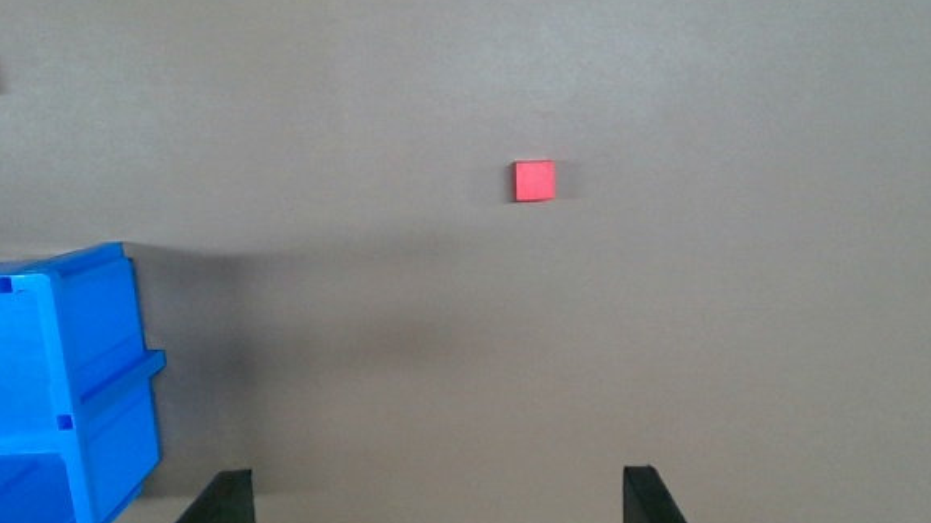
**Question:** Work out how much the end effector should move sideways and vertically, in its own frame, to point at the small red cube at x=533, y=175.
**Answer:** It's 6.3 cm right and 8.1 cm up.

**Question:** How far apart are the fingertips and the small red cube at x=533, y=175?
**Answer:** Something like 44.1 cm.

